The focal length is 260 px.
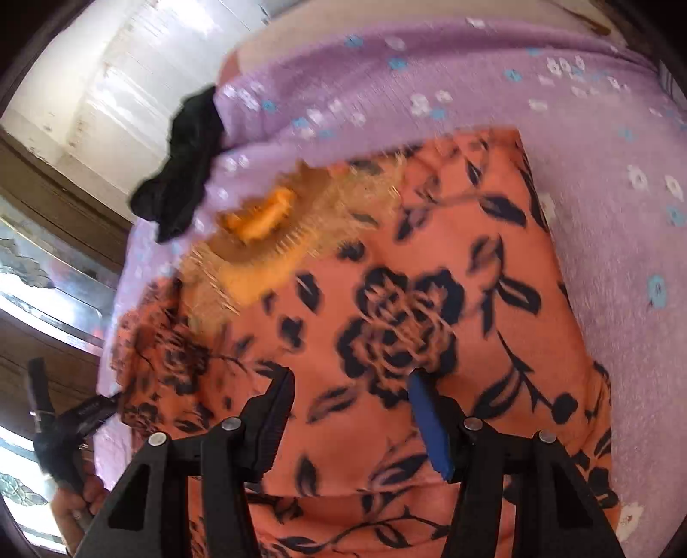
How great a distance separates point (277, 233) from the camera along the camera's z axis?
213 millimetres

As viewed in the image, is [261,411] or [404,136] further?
[404,136]

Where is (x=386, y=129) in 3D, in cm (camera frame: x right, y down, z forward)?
(3.9, -17.1, 22.0)

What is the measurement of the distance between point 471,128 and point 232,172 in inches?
12.80

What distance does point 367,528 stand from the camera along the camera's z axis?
0.304 feet

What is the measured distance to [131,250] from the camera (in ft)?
1.764

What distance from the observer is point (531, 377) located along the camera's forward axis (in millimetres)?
95

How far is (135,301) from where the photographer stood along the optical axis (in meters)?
0.384

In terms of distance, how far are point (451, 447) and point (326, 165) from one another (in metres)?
0.229

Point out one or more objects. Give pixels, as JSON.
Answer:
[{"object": "pale wall", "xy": [129, 64]}]

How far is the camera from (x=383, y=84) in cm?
24.7

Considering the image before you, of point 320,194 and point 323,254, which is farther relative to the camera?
point 320,194

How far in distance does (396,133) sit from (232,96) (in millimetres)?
301

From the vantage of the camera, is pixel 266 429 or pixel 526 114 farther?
pixel 526 114

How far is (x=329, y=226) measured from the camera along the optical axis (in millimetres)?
186

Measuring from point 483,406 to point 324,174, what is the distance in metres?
0.209

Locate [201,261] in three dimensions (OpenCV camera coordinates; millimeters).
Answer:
(-156, -43, 250)

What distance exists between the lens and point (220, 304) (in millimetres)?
210
